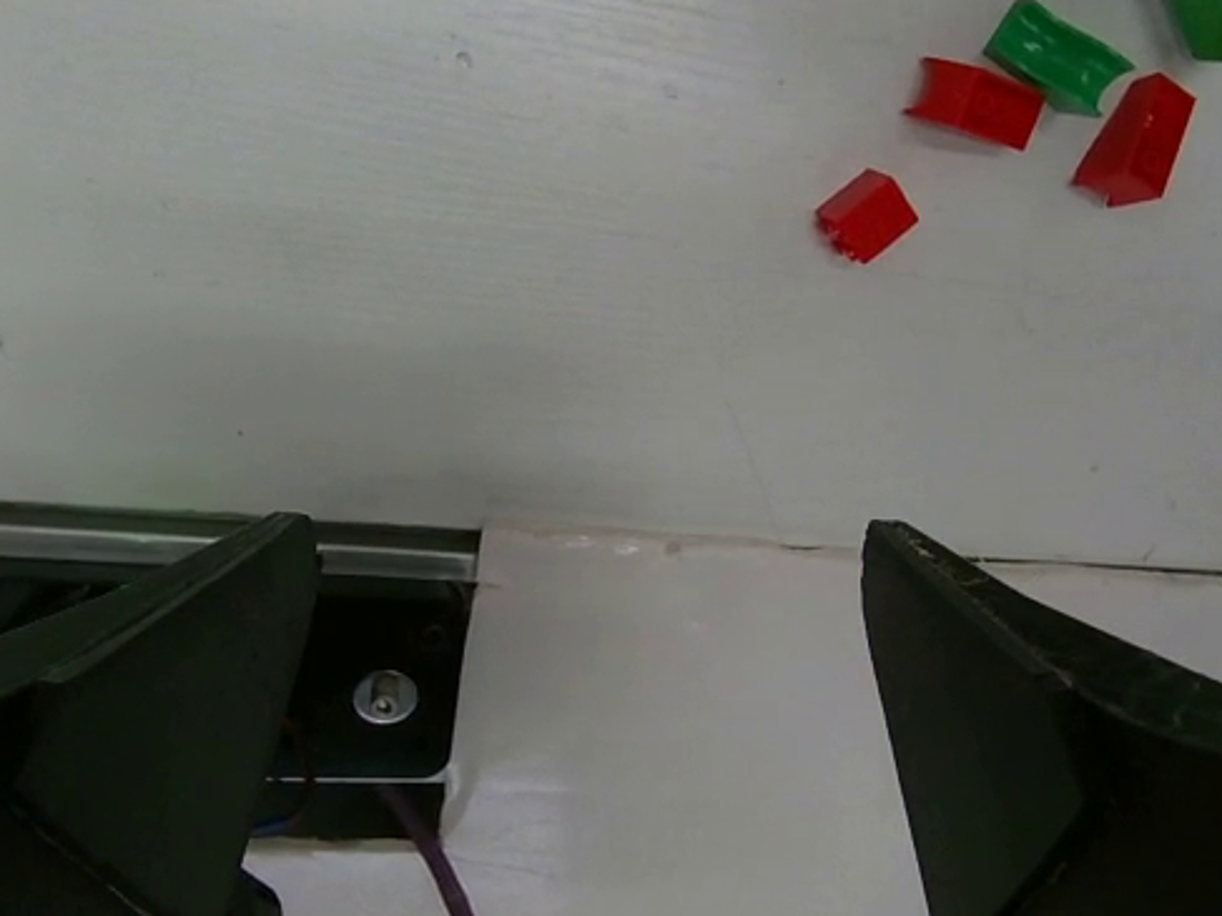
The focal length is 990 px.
How much jaw opening does the green curved lego at pixel (x=1035, y=43) require?
1.7 cm

What's the minimum gripper opening that fits around the red sloped lego at pixel (x=1130, y=161)?
(1) 2.1 cm
(2) 1.0 cm
1

What's the span of the green curved lego at pixel (x=1035, y=43) along its longest direction?
(1) 1.8 cm
(2) 3.4 cm
2

